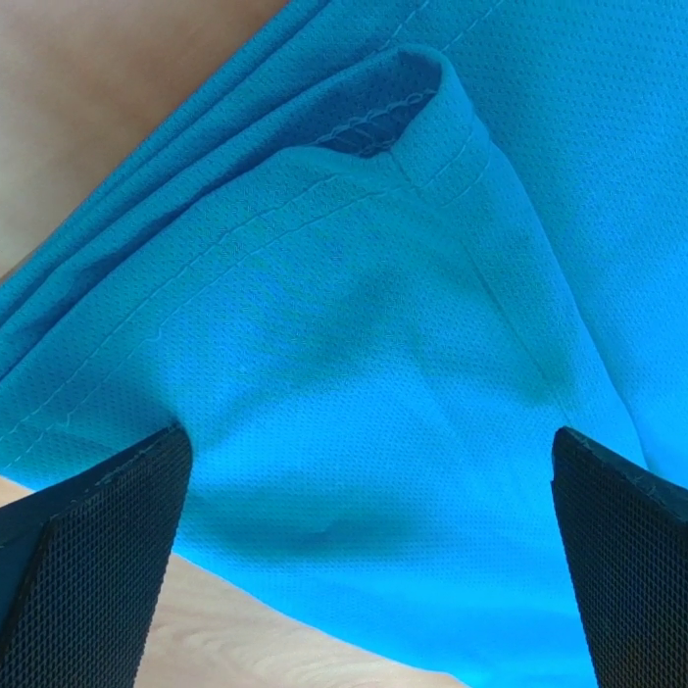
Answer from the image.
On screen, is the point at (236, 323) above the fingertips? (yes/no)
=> Yes.
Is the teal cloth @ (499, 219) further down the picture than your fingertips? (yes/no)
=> No.
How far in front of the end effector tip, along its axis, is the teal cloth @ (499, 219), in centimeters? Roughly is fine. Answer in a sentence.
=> Projected onto the approach axis, the distance from the fingertips to the teal cloth comes to 2 centimeters.
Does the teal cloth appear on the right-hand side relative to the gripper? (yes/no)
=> yes
